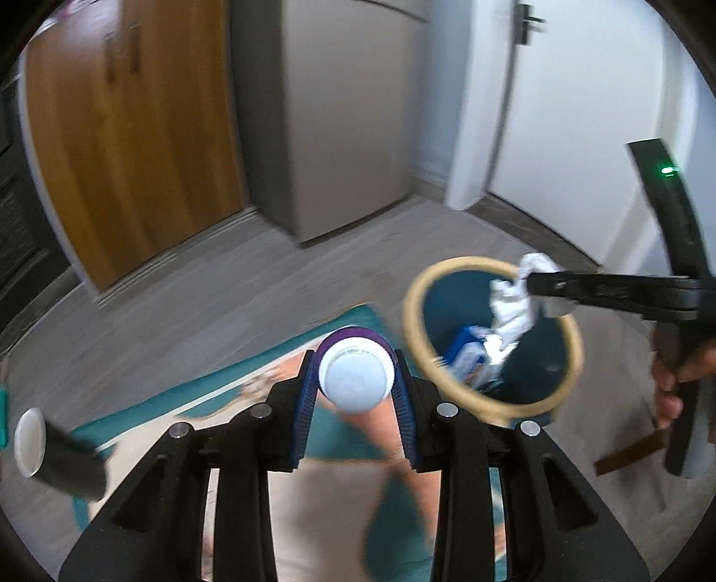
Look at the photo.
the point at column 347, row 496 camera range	0.203 metres
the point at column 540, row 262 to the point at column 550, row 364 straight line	0.246 metres
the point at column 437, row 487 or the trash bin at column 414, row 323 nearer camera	The point at column 437, row 487
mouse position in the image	Not in frame
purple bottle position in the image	column 356, row 374
